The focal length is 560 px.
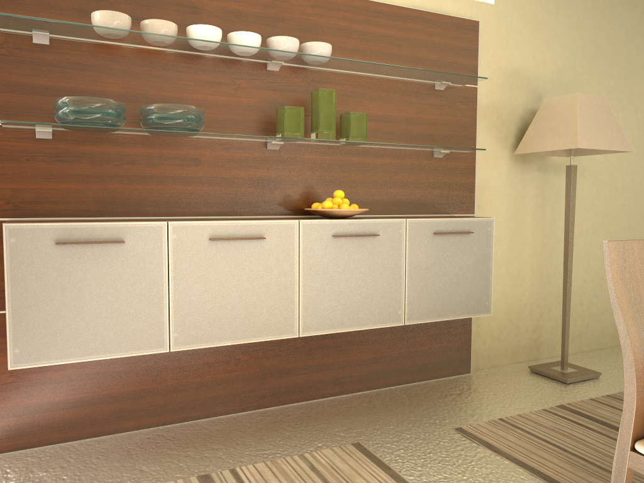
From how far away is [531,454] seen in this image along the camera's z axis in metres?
2.49

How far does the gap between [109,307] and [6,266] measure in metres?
0.41

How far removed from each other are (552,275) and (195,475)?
284 centimetres

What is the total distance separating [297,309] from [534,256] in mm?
2018

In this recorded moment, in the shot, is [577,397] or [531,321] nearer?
[577,397]

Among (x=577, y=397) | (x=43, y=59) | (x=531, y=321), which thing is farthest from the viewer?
(x=531, y=321)

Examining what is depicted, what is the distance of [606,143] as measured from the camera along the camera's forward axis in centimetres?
334

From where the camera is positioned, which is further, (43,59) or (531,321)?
(531,321)

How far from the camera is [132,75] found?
2.61m

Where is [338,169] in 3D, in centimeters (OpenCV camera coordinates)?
(9, -40, 312)

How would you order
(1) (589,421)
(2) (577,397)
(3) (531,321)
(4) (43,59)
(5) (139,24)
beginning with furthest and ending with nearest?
1. (3) (531,321)
2. (2) (577,397)
3. (1) (589,421)
4. (5) (139,24)
5. (4) (43,59)

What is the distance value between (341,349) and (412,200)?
980 millimetres

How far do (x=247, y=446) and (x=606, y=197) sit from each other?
127 inches

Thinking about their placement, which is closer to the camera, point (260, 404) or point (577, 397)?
point (260, 404)

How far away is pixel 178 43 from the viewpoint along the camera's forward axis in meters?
2.53

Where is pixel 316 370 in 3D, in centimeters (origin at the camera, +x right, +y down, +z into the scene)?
(-3, 73, 314)

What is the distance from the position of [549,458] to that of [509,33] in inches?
103

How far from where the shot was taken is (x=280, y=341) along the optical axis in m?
3.03

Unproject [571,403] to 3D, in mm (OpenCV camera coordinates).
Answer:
(1398, 906, 3120)

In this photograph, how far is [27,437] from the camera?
251 centimetres

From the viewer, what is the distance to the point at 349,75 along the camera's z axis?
3112mm

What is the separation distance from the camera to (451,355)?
357 cm

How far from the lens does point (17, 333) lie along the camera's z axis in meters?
2.16
